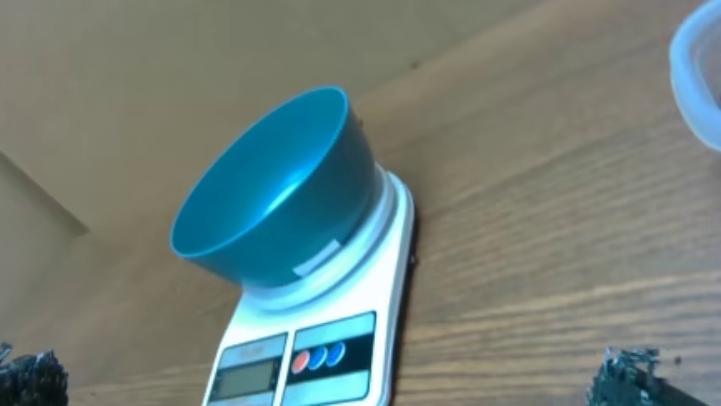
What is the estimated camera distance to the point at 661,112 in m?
0.339

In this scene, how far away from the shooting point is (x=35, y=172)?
36.22 inches

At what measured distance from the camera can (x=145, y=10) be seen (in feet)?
2.140

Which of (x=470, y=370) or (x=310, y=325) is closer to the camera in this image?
(x=470, y=370)

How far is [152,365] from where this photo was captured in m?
0.495

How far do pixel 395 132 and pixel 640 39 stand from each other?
0.730 feet

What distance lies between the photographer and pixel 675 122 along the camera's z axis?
32.7 centimetres

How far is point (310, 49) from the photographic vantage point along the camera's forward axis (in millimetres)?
643

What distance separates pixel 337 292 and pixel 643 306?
0.593 feet

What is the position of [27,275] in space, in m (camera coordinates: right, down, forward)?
(-0.597, 0.130, 0.938)

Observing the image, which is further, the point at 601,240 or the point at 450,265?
the point at 450,265

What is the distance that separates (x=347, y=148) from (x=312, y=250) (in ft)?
0.225

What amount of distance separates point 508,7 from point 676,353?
42.1 cm

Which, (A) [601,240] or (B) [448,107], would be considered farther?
(B) [448,107]

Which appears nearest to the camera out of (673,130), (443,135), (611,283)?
(611,283)

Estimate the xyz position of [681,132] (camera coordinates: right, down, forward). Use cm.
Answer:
(18.5, -4.1, 31.9)

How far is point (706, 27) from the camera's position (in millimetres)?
256

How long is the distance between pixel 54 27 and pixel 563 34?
637 mm

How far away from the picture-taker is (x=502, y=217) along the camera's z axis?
1.175 feet

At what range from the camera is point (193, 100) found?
736 millimetres

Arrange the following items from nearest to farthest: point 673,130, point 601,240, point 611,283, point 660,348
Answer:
point 660,348, point 611,283, point 601,240, point 673,130

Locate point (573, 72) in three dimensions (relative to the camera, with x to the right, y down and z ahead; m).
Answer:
(0.165, -0.102, 0.425)

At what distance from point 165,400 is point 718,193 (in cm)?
41.1
